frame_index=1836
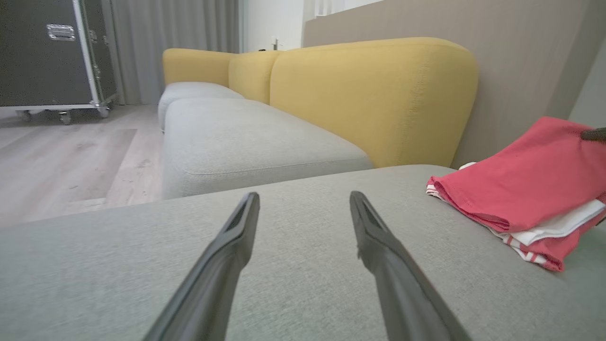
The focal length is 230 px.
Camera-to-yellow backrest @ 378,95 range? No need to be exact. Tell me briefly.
Around 70 cm.

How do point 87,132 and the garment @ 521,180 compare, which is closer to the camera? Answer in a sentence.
The garment @ 521,180 is closer.

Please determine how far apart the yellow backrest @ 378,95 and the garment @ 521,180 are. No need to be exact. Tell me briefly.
Just about 49 cm.

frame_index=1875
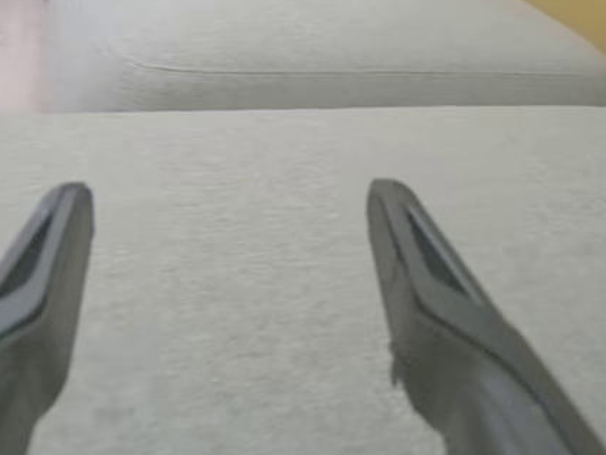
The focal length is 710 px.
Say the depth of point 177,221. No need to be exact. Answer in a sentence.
The camera is 29 cm from point 177,221.

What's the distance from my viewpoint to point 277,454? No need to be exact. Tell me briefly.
20 cm from the camera.

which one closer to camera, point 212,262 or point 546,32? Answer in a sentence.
Point 212,262 is the nearer one.

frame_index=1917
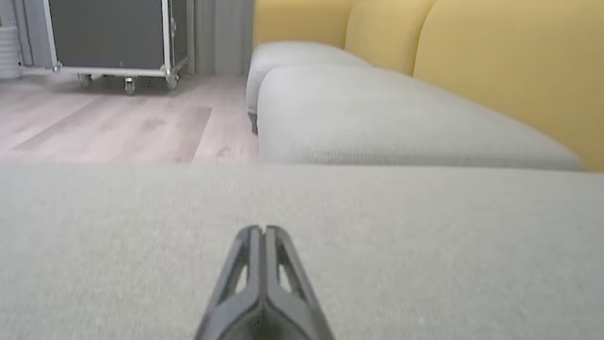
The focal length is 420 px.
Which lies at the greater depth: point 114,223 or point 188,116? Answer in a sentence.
Point 188,116 is the farther one.

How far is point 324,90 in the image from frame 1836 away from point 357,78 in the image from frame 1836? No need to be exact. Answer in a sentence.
The distance is about 20 cm.

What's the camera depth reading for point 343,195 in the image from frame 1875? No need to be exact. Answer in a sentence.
It's roughly 32 cm from the lens.

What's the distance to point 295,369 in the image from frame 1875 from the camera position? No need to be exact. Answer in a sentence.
That's 23 cm.

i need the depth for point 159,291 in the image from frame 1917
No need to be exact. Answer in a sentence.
That's 25 cm.

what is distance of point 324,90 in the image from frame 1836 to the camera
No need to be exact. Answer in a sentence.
I'd estimate 96 cm.

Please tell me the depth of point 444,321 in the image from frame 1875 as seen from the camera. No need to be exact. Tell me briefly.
8 cm from the camera.

